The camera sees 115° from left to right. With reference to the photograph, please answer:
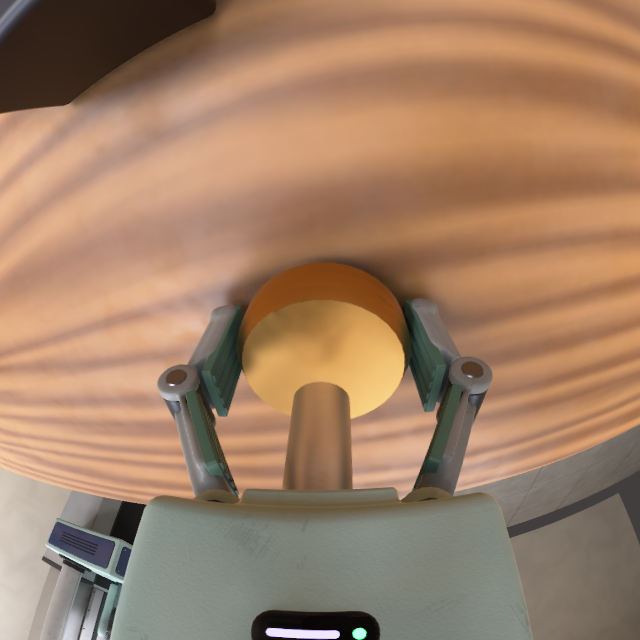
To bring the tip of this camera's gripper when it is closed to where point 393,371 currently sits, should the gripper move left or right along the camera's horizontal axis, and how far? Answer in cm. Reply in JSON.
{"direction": "right", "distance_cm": 2.7}

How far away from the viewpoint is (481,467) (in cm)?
22.0

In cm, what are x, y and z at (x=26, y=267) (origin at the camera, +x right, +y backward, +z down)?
(-17.5, -13.2, -3.1)

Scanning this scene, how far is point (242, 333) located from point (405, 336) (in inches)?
2.44

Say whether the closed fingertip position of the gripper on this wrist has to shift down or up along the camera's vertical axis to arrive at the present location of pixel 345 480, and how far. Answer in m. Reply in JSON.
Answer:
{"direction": "down", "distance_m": 0.036}

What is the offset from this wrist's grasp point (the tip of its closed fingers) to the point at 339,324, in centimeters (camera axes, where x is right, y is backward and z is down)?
(0.5, 2.5, -0.5)

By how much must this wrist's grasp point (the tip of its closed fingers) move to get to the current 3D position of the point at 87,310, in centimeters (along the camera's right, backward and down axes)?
(-13.3, -1.1, -1.2)

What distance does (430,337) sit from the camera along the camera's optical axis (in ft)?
0.366

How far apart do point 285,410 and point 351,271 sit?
2.65 inches

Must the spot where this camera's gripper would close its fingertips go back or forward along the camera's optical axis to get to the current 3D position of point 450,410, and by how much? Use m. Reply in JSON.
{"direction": "back", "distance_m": 0.053}

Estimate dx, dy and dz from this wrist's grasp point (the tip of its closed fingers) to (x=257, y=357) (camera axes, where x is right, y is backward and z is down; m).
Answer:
(-0.026, 0.015, 0.008)

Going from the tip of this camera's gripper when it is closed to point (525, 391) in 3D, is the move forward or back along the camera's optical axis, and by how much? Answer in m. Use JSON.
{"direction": "forward", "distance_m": 0.033}

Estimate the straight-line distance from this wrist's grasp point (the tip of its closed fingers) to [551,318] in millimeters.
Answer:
122

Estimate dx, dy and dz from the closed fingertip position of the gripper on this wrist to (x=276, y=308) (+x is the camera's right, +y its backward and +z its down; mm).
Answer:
(-17, 27, -11)

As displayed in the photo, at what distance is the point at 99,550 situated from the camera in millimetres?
427

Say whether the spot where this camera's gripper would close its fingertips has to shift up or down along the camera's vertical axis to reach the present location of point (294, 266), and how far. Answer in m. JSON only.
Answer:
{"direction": "up", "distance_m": 0.029}

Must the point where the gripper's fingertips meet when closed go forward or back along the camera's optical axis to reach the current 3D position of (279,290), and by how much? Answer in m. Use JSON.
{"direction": "back", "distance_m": 0.025}

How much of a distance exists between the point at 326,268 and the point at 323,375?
4.2cm

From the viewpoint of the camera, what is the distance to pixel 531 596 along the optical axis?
78.29 inches

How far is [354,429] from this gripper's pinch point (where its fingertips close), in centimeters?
8.3
